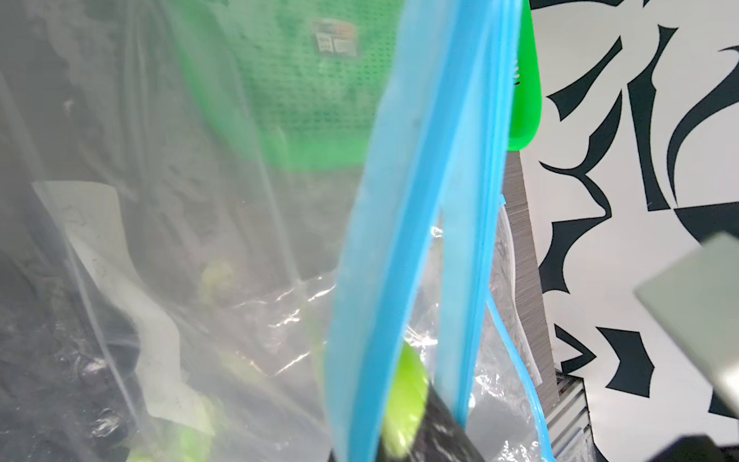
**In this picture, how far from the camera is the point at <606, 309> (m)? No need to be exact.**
0.57m

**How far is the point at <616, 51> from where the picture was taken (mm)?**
511mm

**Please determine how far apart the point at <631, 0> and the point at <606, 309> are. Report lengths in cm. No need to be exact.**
39cm

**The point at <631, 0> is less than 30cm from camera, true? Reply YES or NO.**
NO

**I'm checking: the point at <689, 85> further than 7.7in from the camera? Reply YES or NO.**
YES

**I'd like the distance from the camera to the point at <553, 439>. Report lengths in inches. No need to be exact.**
22in

